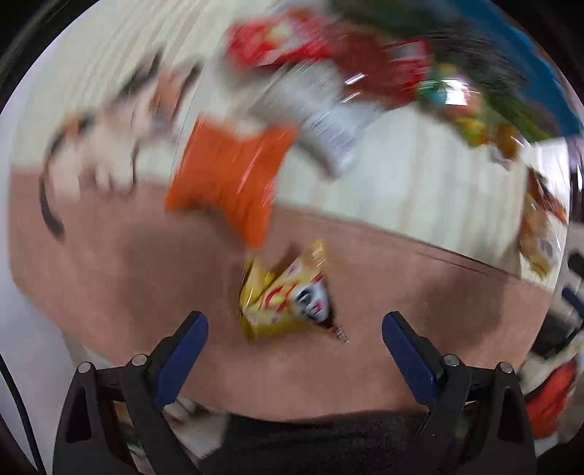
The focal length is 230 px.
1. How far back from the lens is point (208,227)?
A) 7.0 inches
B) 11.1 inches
A)
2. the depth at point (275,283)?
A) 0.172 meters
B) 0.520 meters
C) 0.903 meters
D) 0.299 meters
A)
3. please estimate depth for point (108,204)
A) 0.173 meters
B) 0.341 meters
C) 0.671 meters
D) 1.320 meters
A)
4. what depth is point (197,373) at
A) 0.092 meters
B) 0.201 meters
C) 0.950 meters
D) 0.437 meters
B)
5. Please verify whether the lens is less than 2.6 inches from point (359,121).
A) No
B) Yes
A)
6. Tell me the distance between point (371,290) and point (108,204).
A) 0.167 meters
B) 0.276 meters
B)
